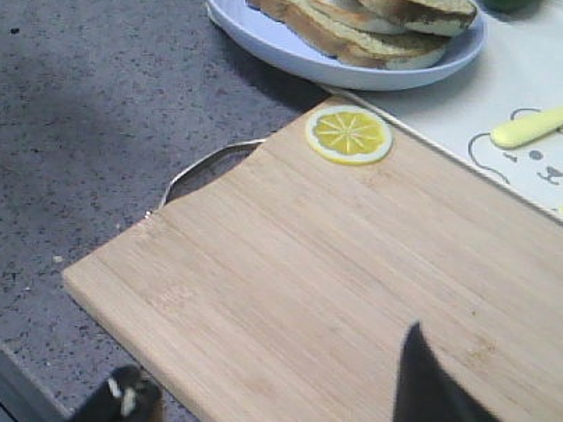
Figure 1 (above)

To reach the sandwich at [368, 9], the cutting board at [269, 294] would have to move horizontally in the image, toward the right.
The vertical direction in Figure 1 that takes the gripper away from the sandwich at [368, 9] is down.
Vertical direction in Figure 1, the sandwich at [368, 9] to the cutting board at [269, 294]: down.
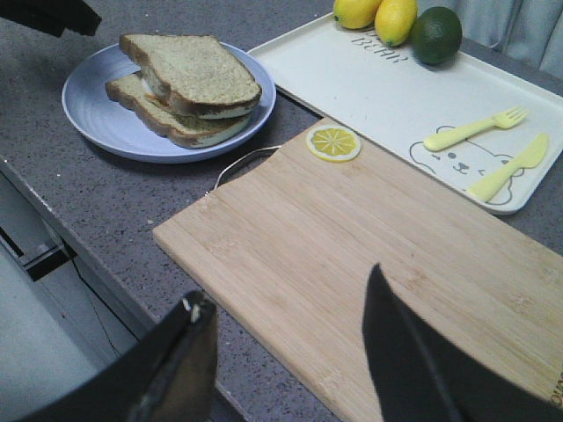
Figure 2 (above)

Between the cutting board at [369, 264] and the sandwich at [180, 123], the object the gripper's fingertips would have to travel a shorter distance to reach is the cutting board.
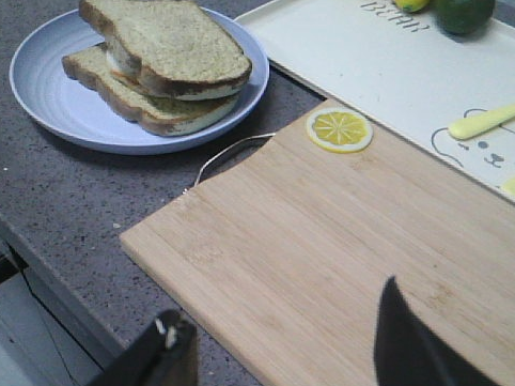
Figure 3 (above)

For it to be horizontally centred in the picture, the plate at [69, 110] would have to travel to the right.
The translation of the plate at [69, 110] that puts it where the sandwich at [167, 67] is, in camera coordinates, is 9.3 cm right, 2.7 cm up and 4.2 cm back.
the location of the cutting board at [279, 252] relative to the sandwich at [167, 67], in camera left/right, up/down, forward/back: 8.9 cm right, 14.3 cm down and 5.8 cm back
